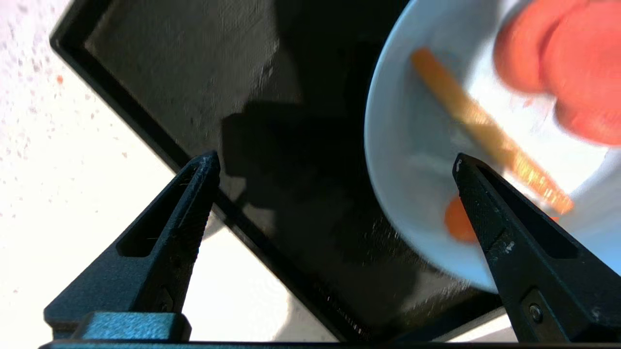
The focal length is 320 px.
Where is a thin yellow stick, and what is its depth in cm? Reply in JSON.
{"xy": [485, 131], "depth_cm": 13.5}
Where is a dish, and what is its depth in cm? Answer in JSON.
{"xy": [412, 146], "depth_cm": 14.4}
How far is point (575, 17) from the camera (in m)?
0.104
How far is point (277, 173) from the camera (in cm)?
16.7
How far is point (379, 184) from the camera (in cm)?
11.8
